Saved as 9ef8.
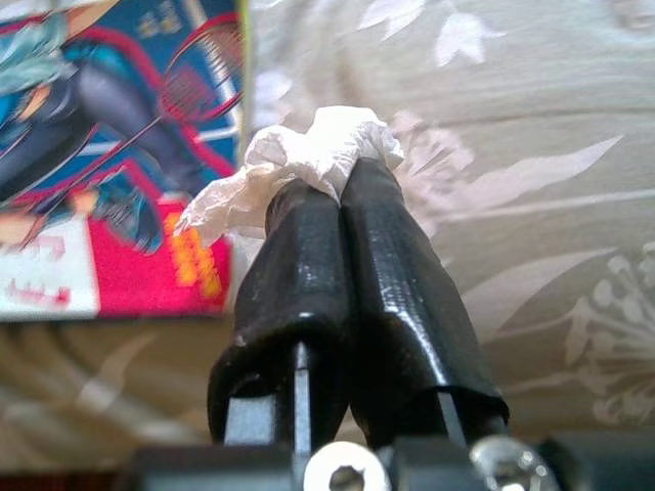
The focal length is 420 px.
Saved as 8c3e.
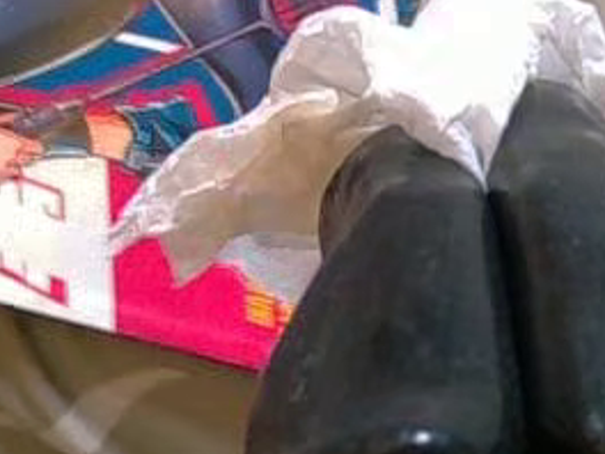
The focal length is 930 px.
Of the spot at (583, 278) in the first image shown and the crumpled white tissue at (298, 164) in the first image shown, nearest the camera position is the crumpled white tissue at (298, 164) in the first image shown.
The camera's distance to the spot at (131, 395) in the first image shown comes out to 0.165 m.
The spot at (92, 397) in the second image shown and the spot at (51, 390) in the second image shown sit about 0.011 m from each other.
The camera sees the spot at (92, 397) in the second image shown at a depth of 0.249 m.
